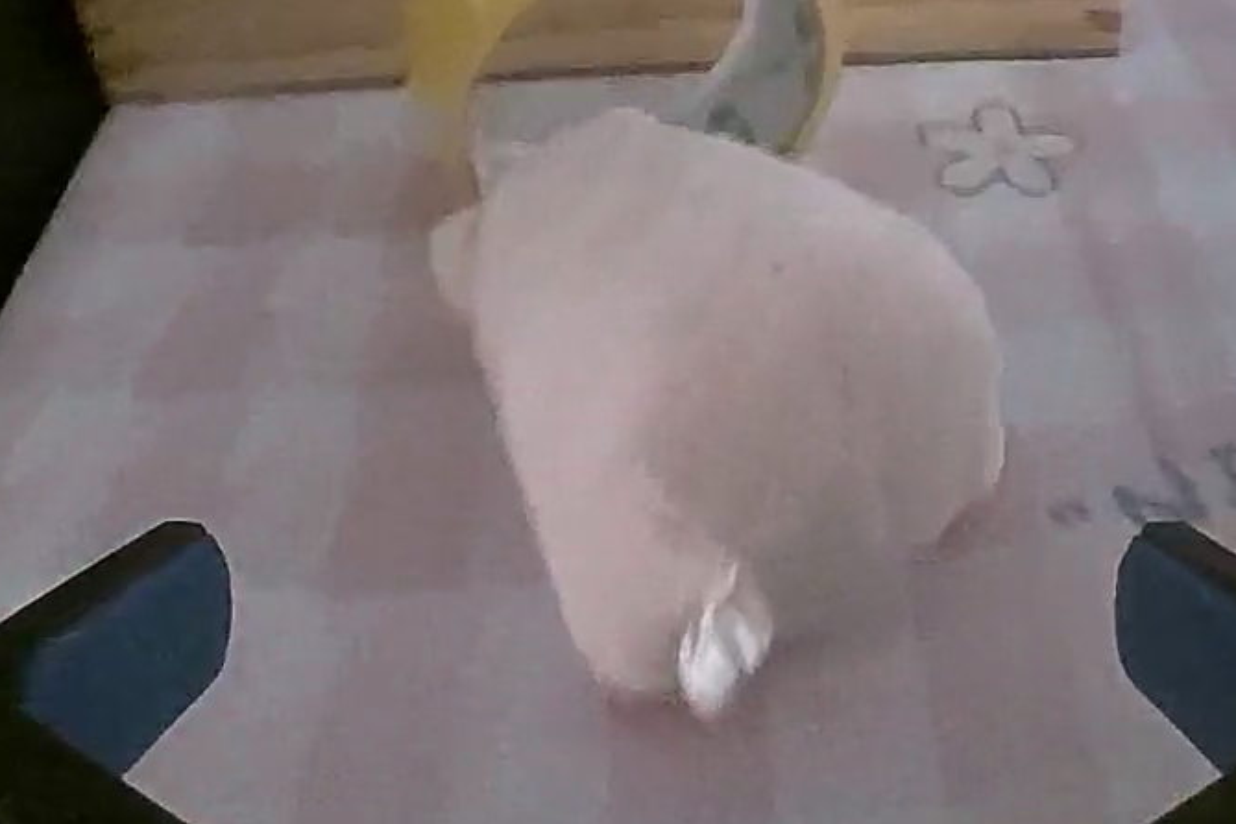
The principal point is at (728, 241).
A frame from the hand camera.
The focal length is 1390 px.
Assuming the axes x right, y down, z forward, what is the location of the pink plush toy in cm relative to the camera?
[1.1, 2.4, 19.5]

